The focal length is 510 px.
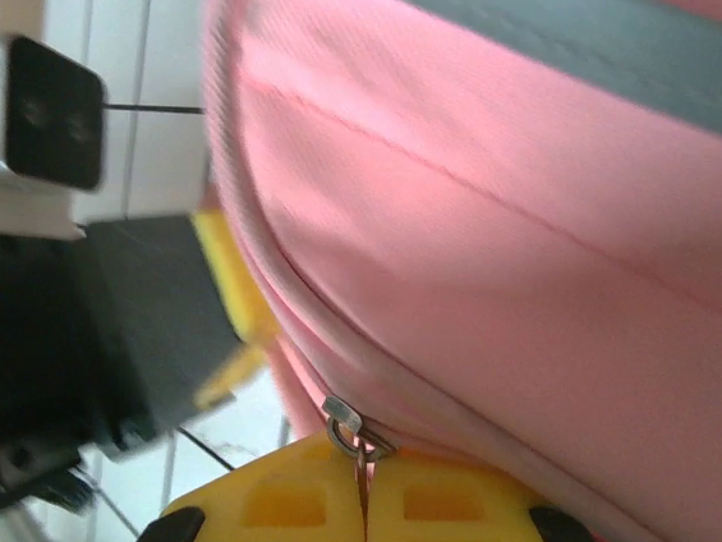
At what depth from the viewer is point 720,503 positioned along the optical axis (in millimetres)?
65

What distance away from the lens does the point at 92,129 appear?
174mm

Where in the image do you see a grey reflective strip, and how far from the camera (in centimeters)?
(519, 8), 7.5 centimeters

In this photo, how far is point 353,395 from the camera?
7.8 centimetres

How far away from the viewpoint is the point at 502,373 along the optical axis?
73mm

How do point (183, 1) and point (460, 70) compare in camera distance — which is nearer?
point (460, 70)

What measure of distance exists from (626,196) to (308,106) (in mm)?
52

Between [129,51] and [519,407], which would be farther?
[129,51]

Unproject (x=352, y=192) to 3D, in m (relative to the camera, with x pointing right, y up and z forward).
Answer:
(-0.001, 0.013, 0.082)

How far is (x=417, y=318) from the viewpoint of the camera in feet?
0.255

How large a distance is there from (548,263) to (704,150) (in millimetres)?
24

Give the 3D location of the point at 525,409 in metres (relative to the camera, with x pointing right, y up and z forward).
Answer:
(0.024, -0.020, 0.072)

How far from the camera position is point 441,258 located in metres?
0.077

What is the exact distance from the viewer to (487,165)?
0.248ft

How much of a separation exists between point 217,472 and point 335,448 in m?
0.251

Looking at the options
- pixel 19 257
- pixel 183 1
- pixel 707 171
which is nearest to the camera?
pixel 707 171

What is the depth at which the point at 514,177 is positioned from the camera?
7.4 cm

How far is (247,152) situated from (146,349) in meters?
0.068
